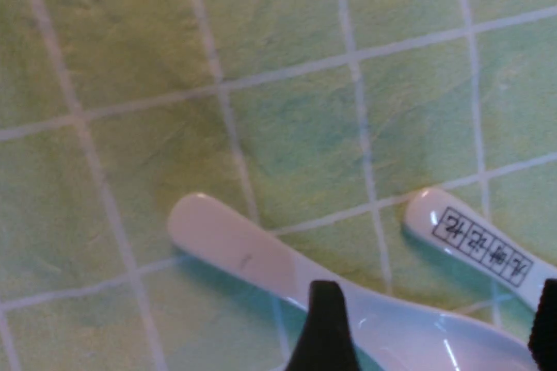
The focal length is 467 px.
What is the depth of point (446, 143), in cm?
15.4
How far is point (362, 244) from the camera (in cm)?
15.4
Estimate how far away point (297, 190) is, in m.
0.145
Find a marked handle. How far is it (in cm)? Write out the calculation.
Pixel: (480, 242)
Opposite edges: (478, 270), (502, 232)
Size in pixels = sqrt((502 - 478)^2 + (270 - 232)^2) = 45 px
True size ≈ 1.5 cm
Depth = focal length * true size / size in pixels = 467 * 1.5 / 45 = 15.6 cm
